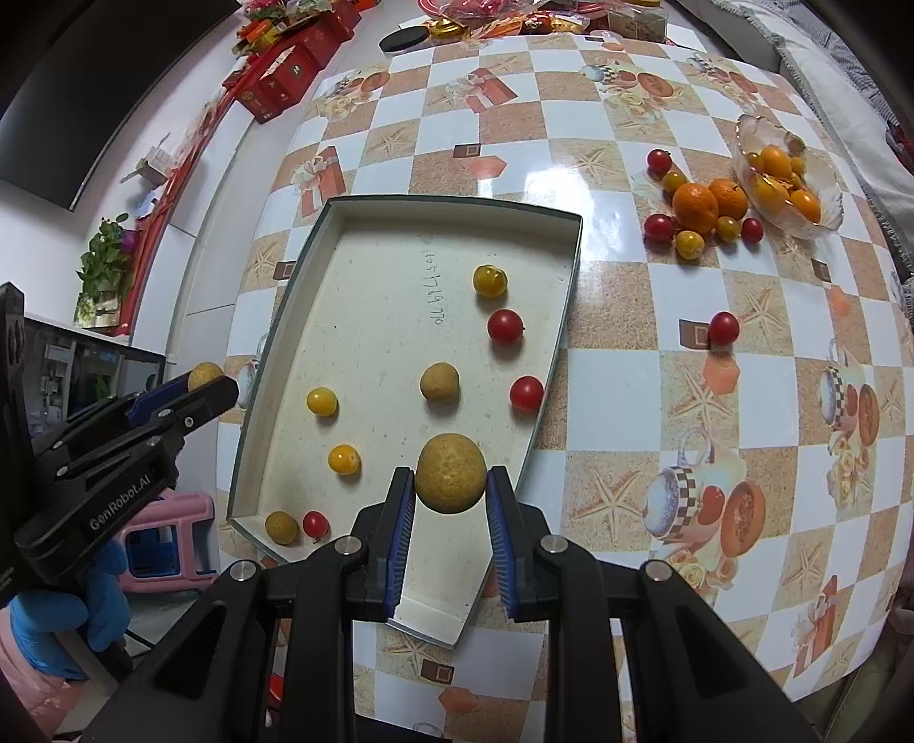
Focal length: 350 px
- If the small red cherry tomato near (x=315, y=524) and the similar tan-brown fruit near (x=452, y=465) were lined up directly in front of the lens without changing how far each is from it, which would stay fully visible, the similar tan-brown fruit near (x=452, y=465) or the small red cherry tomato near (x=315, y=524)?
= the similar tan-brown fruit
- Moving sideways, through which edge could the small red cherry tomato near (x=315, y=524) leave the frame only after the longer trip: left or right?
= right
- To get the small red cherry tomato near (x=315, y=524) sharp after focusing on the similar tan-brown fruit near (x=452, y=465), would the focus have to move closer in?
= no
